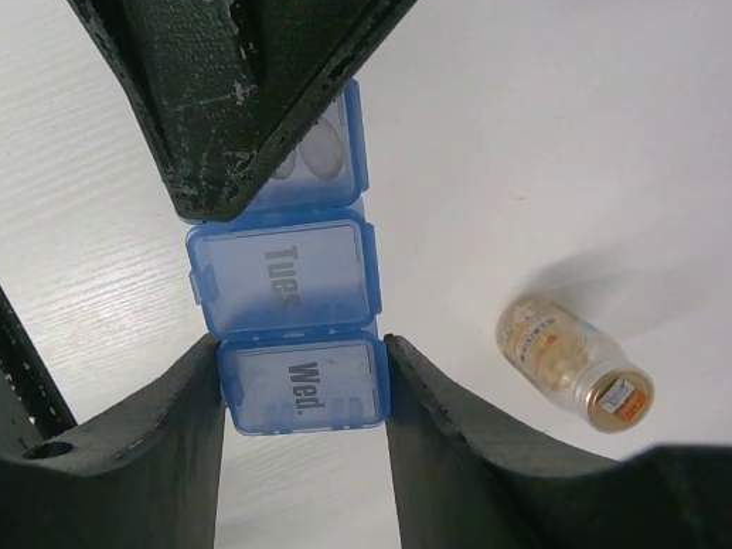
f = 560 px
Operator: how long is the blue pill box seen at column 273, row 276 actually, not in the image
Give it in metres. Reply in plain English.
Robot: I make the blue pill box seen at column 273, row 276 about 0.040 meters.
